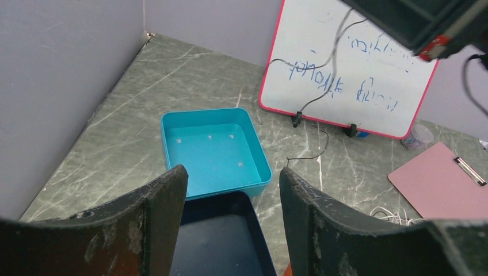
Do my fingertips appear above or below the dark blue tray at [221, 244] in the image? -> In the image, the fingertips are above the dark blue tray at [221, 244].
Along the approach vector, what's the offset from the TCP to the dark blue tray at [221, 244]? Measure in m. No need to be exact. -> 0.05 m.
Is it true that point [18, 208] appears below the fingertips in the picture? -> Yes.
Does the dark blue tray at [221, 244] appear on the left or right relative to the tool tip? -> Left for the dark blue tray at [221, 244].
